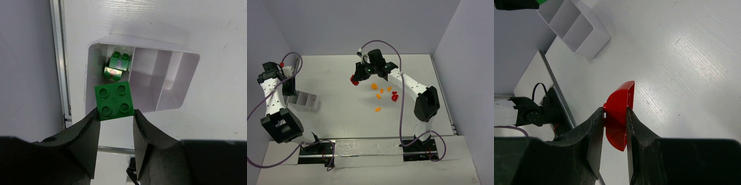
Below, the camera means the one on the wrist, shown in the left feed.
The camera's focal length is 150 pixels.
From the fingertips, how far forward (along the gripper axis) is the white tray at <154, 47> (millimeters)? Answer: 74 millimeters.
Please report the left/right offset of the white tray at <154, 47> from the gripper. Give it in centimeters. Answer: Right by 4.2 centimeters.
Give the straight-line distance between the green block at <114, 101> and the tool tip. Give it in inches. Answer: 0.8 inches.
